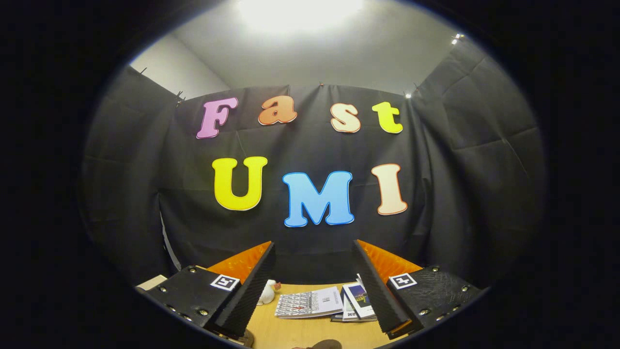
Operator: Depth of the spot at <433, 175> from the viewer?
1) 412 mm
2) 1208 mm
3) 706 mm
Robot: 3) 706 mm
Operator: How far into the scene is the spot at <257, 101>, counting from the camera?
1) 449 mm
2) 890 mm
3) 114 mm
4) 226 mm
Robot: 2) 890 mm
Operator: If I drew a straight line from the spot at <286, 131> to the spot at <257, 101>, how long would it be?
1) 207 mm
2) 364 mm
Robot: 2) 364 mm
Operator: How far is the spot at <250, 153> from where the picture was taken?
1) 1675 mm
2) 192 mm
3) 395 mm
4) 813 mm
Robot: 4) 813 mm
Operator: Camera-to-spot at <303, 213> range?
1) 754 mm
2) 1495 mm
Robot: 1) 754 mm
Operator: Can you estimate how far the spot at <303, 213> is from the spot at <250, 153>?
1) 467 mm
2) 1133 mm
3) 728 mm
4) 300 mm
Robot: 1) 467 mm
